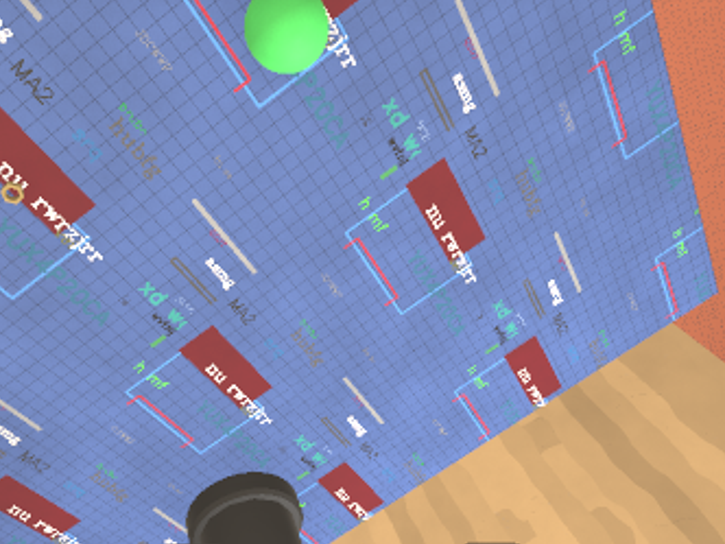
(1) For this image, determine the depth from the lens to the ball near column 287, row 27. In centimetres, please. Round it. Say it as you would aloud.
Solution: Thirty-one centimetres.
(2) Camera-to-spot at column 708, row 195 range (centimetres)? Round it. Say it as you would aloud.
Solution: One hundred fifty-six centimetres.
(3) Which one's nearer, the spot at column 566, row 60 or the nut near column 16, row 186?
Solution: The nut near column 16, row 186.
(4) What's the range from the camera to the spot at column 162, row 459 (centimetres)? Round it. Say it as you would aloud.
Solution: Forty-five centimetres.
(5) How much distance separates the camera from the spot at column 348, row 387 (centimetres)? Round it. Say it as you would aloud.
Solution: Forty-eight centimetres.
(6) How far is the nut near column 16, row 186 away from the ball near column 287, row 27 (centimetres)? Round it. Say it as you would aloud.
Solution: Sixteen centimetres.
